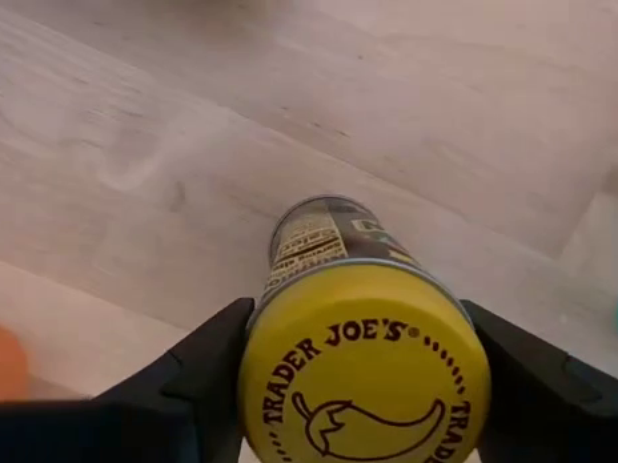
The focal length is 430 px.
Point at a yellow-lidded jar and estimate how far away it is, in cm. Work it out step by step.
Location: (364, 374)
Edge pixels: (249, 337), (477, 337)
Span in the image = 477 − 249 = 228 px
Actual span ≈ 3.9 cm
Depth = focal length × actual span / span in the image = 430 × 3.9 / 228 = 7.4 cm
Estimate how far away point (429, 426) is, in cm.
7.6
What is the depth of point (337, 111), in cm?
16.9
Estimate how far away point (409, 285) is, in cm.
7.5
